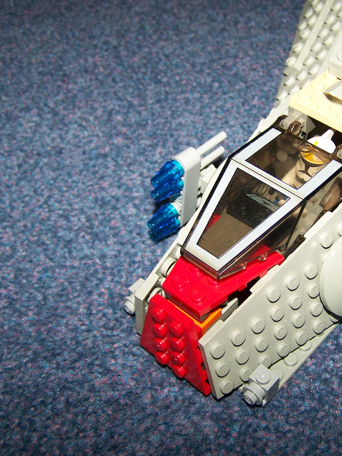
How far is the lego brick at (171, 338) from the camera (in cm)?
22.1
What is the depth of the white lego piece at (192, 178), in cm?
26.7
